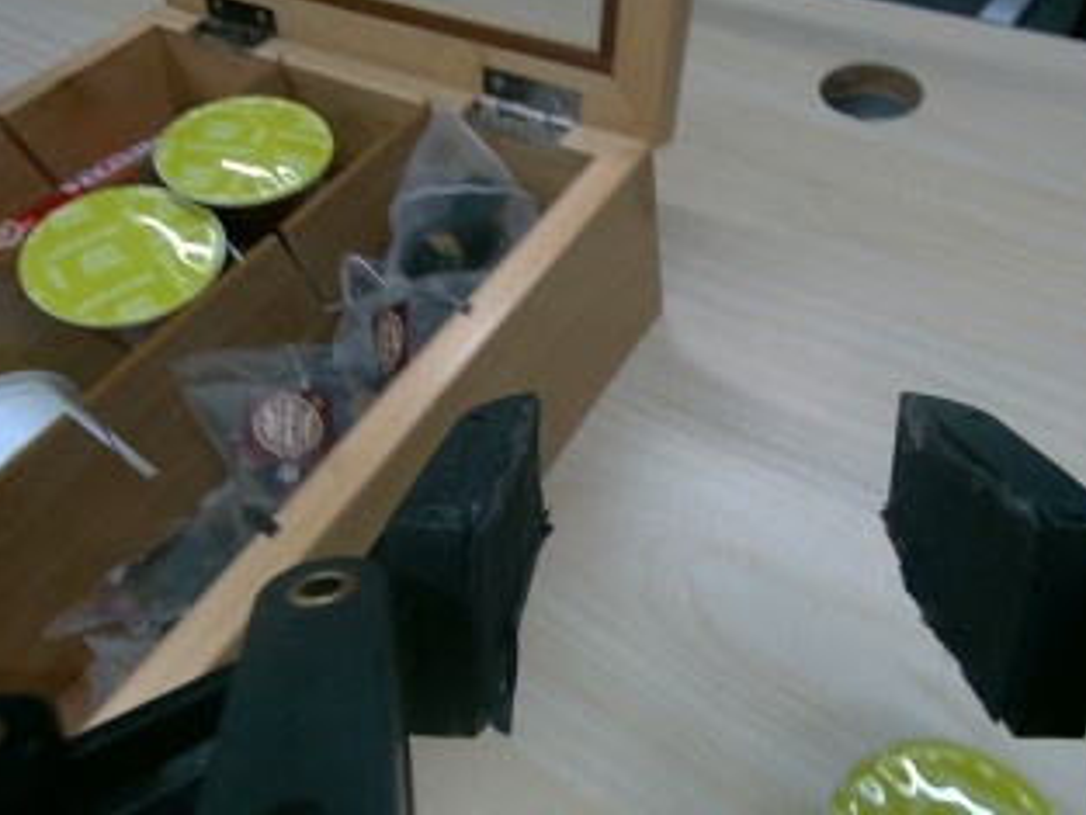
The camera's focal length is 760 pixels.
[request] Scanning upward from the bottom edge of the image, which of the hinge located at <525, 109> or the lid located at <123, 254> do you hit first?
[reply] the lid
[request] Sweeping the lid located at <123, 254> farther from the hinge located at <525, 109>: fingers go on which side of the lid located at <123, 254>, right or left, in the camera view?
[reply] right
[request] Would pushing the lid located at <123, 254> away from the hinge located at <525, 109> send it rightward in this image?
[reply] no
